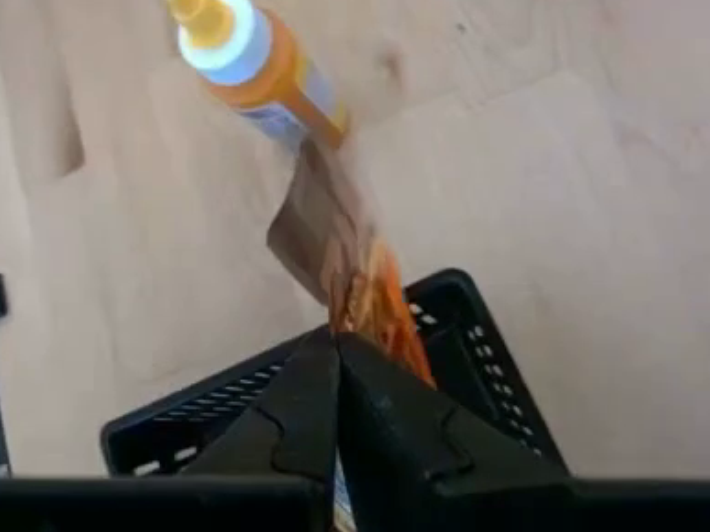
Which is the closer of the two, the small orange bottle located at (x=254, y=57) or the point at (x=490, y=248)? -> From the camera's viewpoint, the closer of the small orange bottle located at (x=254, y=57) and the point at (x=490, y=248) is the small orange bottle located at (x=254, y=57).
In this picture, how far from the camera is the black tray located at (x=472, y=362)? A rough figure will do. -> Looking through the camera, the black tray located at (x=472, y=362) is about 0.24 meters away.
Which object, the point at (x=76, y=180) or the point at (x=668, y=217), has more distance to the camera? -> Ranking the point at (x=76, y=180) and the point at (x=668, y=217) by depth, the farther comes out as the point at (x=76, y=180).
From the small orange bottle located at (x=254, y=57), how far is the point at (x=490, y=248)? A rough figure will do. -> The vector from the small orange bottle located at (x=254, y=57) to the point at (x=490, y=248) has a length of 0.12 meters.
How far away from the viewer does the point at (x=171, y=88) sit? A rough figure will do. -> The point at (x=171, y=88) appears at a camera distance of 0.29 meters.
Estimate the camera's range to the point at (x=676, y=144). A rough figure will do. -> From the viewpoint of this photo, the point at (x=676, y=144) is 0.23 meters away.
